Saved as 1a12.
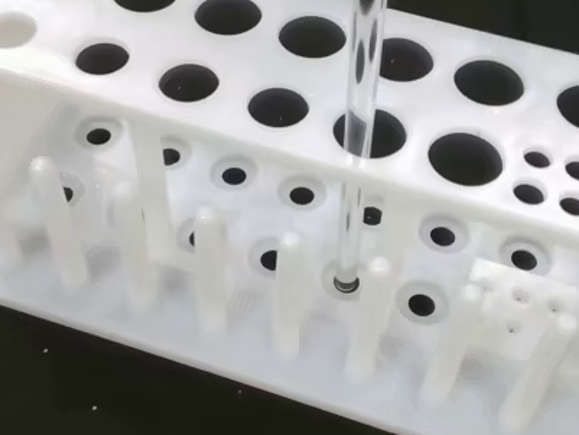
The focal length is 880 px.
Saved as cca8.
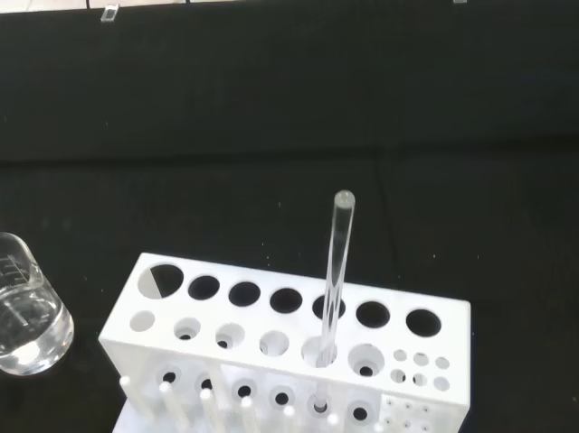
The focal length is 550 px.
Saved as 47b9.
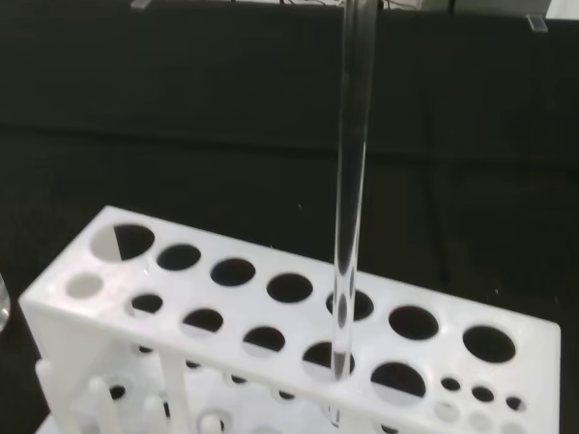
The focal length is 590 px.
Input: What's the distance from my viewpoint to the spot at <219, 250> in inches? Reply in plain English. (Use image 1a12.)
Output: The camera is separated from the spot at <219, 250> by 11 inches.
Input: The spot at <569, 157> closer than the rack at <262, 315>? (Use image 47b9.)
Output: no
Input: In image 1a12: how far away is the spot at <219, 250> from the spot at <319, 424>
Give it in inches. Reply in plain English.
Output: The straight-line distance between the spot at <319, 424> and the spot at <219, 250> is 3 inches.
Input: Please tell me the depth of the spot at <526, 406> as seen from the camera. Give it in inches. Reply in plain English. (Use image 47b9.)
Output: Along the camera's viewing axis, the spot at <526, 406> is 9 inches out.
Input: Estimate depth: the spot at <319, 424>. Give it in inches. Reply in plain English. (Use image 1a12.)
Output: The spot at <319, 424> lies at roughly 12 inches from the camera.
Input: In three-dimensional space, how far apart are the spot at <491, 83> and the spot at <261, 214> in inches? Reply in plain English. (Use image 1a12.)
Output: The spot at <491, 83> and the spot at <261, 214> are 4 inches apart.
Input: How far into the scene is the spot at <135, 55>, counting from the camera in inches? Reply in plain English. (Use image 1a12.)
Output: From where the picture was taken, the spot at <135, 55> is about 11 inches away.
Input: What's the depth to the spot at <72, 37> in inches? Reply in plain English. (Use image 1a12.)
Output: The distance between the lens and the spot at <72, 37> is 11 inches.
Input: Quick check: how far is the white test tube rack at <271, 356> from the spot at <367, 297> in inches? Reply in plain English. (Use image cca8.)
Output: distance from the white test tube rack at <271, 356> to the spot at <367, 297> is roughly 3 inches
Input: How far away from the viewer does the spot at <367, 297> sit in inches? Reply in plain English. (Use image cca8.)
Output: From the lens, the spot at <367, 297> is about 14 inches away.
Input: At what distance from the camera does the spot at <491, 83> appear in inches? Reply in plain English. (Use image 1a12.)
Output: Measured from the camera, the spot at <491, 83> is 11 inches away.
